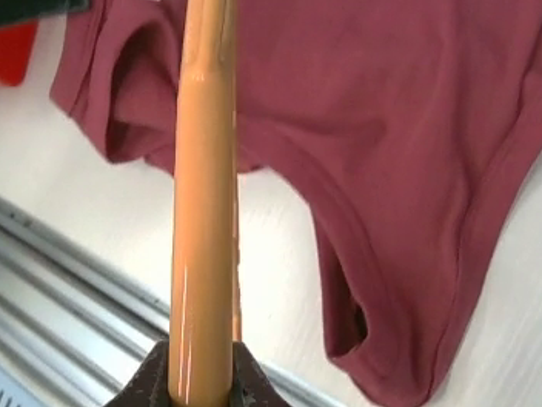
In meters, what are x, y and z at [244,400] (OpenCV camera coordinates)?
(-0.004, 0.033, 0.098)

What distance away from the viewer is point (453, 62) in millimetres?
327

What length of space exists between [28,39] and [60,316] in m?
0.238

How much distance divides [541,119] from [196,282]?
0.840ft

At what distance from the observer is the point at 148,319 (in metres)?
0.412

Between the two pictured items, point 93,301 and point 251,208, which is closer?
point 251,208

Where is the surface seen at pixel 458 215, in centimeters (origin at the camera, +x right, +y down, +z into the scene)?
(9.8, 0.7, 32.9)

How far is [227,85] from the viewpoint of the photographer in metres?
0.127

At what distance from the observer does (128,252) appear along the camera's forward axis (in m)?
0.431

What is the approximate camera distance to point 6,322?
0.462 meters

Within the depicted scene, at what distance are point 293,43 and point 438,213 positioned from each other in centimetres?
13.2

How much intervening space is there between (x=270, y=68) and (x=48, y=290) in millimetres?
240

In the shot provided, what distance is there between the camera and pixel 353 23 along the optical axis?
1.179 ft

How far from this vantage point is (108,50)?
361mm

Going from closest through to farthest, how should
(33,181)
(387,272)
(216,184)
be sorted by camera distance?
(216,184), (387,272), (33,181)

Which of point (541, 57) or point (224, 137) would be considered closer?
point (224, 137)

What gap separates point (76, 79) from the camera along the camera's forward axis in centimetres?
38.3
